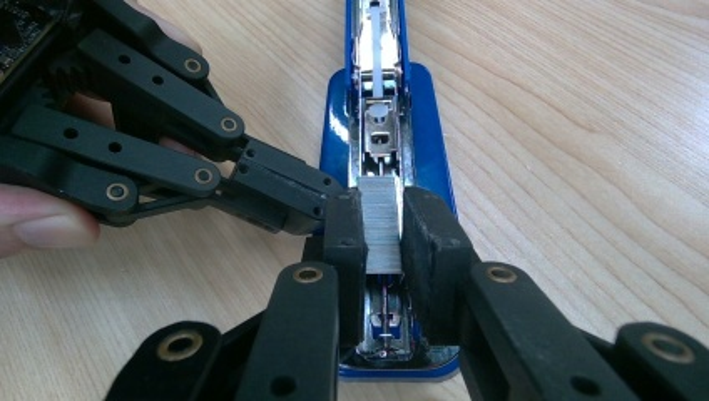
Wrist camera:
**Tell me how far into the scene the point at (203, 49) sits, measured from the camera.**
20.4 cm

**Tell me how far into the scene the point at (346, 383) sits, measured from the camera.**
12.9 cm

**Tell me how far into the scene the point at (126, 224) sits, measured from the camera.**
10.5 cm

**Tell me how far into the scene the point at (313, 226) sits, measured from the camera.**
10.7 cm

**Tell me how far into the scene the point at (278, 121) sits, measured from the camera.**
17.9 cm

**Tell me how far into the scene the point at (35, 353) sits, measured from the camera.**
14.7 cm

